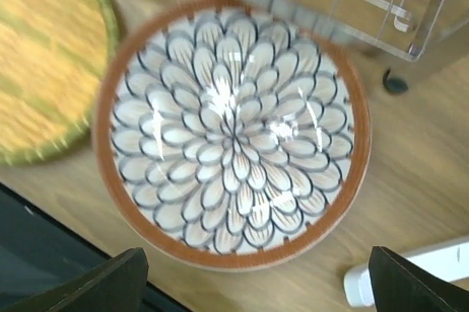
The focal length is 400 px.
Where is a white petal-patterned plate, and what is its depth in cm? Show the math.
Pixel: (231, 132)
Edge pixels: (104, 79), (353, 199)
Size in the image = sqrt((353 - 104)**2 + (199 - 79)**2) = 276 px
Actual size ~ 20.4 cm
Depth = focal length * actual size / size in the image = 400 * 20.4 / 276 = 29.6 cm
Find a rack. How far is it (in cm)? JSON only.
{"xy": [387, 12], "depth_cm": 32.2}
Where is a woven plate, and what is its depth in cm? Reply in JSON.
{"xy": [30, 28], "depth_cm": 30.7}
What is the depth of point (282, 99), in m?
0.319
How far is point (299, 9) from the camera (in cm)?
26.0
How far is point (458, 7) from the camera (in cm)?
31.7
